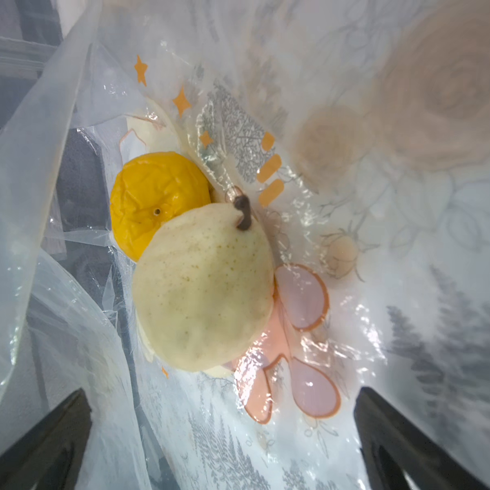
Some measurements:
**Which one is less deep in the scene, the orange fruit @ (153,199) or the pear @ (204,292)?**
the pear

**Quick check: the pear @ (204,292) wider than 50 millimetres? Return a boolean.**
true

